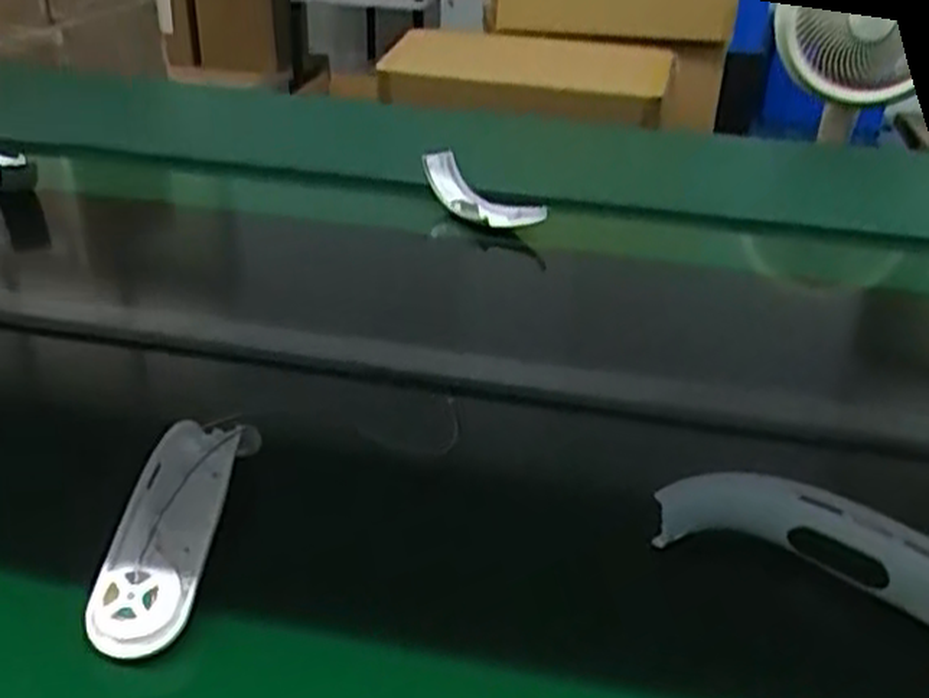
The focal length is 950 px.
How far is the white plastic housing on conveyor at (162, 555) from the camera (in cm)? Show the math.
Edges: (197, 422), (118, 660)
Actual size ≈ 14.2 cm
Apparent size = √((197 − 118)² + (660 − 422)²) = 251 px
Distance = focal length × actual size / apparent size = 950 × 14.2 / 251 = 53.7 cm
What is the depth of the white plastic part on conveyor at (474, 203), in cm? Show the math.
Edges: (423, 154), (540, 223)
Actual size ≈ 15.3 cm
Apparent size = √((540 − 423)² + (223 − 154)²) = 136 px
Distance = focal length × actual size / apparent size = 950 × 15.3 / 136 = 106.9 cm
